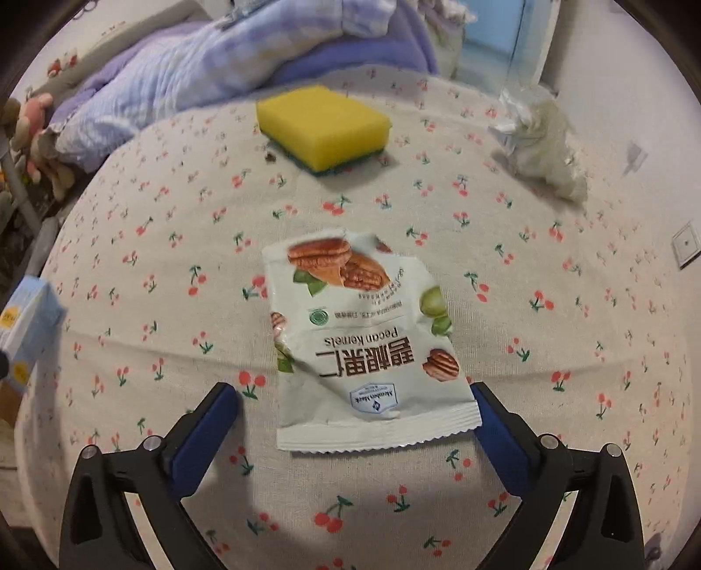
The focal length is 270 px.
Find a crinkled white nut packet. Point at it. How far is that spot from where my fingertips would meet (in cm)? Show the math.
Where the fingertips would meet: pixel (354, 383), depth ~ 12.9 cm
Crinkled white nut packet: pixel (371, 375), depth ~ 9.8 cm
Ahead = object depth - fingertip depth = 9.8 - 12.9 = -3.1 cm
Right of the fingertips ~ 0.6 cm
Down from the fingertips ~ -1.2 cm
Distance = sqrt(ahead**2 + right**2 + down**2) = sqrt((-3.1)**2 + 0.6**2 + (-1.2)**2) = 3.4 cm
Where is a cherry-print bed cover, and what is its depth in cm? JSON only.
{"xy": [561, 295], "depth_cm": 12.5}
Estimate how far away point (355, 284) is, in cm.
11.2
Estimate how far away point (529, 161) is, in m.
0.147
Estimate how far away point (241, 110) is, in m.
0.213
